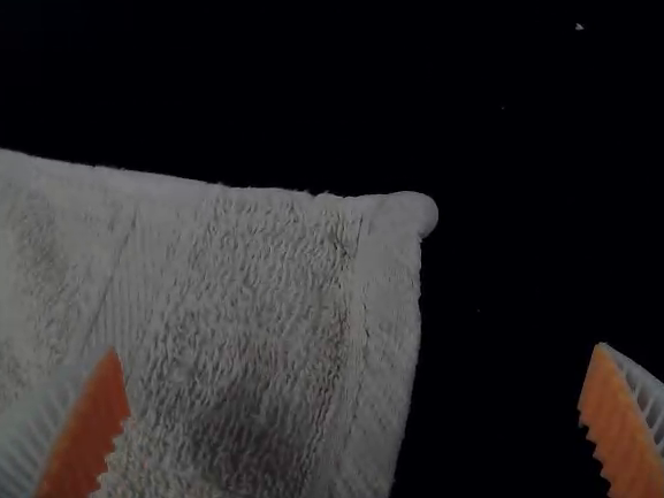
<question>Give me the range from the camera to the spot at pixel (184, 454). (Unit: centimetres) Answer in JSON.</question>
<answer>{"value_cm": 13.1}</answer>
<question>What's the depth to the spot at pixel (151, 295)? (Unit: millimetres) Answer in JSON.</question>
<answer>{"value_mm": 152}</answer>
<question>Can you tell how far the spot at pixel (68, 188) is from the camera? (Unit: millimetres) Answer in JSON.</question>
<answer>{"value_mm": 176}</answer>
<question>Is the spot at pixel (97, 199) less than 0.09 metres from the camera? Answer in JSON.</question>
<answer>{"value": false}</answer>
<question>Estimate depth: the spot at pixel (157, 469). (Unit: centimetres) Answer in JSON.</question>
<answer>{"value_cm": 13.1}</answer>
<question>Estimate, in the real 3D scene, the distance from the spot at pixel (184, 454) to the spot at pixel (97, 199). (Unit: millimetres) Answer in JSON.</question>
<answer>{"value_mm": 79}</answer>
